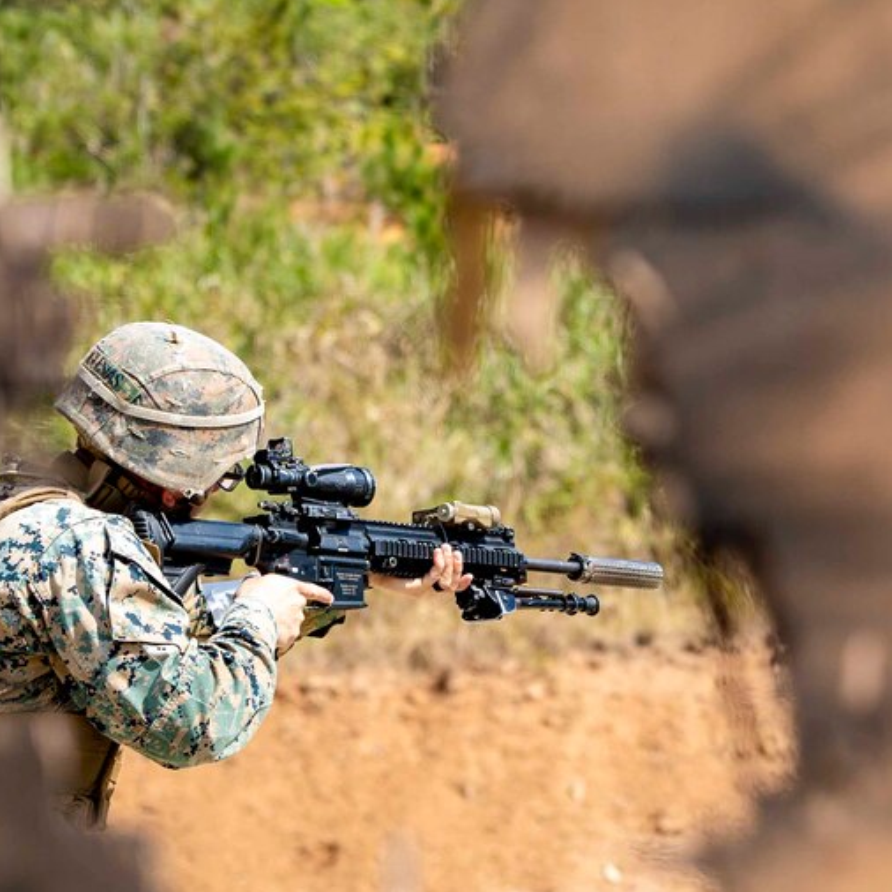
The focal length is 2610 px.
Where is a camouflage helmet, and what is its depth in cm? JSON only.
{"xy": [166, 404], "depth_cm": 359.0}
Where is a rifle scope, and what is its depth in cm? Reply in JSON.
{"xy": [307, 478], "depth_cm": 394.8}
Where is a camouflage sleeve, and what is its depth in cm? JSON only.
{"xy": [152, 651], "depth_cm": 341.2}
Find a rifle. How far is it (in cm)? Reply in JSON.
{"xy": [371, 547], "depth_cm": 407.7}
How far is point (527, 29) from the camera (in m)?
2.264
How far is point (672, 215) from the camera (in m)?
2.234
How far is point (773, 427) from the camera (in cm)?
223.0
